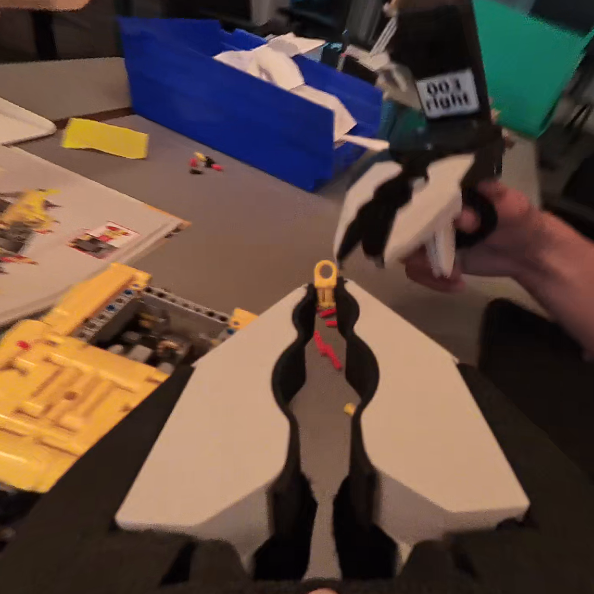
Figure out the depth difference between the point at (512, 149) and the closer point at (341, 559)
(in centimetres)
85.9 cm

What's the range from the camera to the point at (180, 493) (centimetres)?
6.8 cm

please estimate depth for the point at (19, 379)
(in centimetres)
17.1 cm

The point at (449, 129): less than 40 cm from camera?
yes

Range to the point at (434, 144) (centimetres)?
27.9 cm

